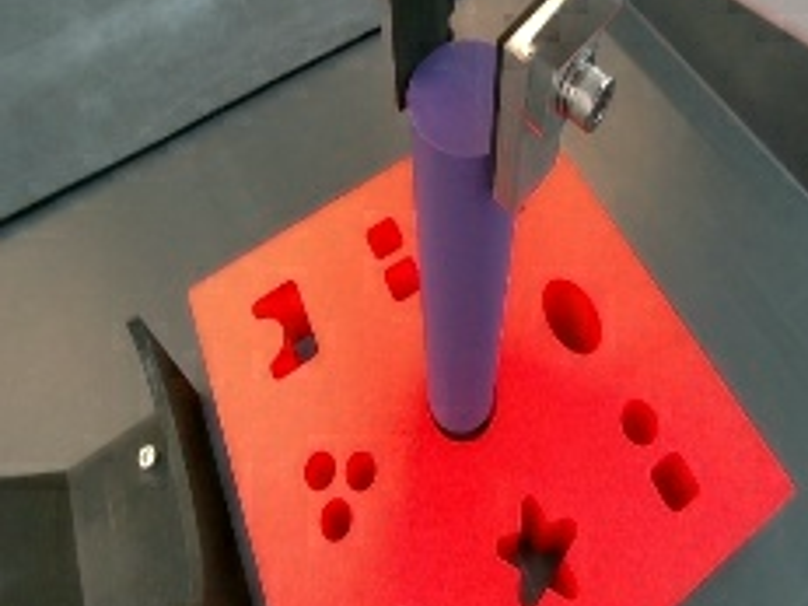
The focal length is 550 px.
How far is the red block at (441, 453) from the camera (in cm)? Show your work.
True size ≈ 22.4 cm
Endpoints: (259, 568), (668, 312)
Size in pixels = sqrt((668 - 259)^2 + (568 - 312)^2) = 483 px
Distance = focal length * true size / size in pixels = 550 * 22.4 / 483 = 25.5 cm
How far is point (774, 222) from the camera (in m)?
0.370
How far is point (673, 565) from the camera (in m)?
0.236
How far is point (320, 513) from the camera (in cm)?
25.4
